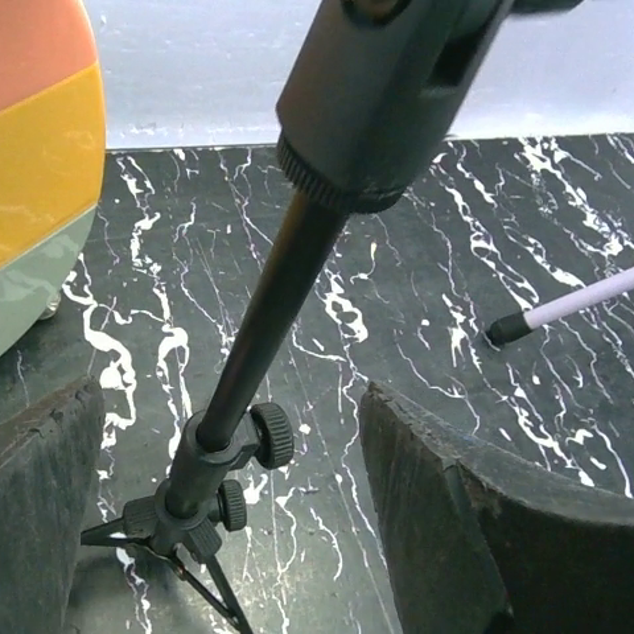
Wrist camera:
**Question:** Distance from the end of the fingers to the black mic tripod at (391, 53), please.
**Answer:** About 9.8 cm.

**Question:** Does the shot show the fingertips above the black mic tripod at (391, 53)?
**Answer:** No.

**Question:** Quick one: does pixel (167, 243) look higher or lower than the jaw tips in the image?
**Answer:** Higher.

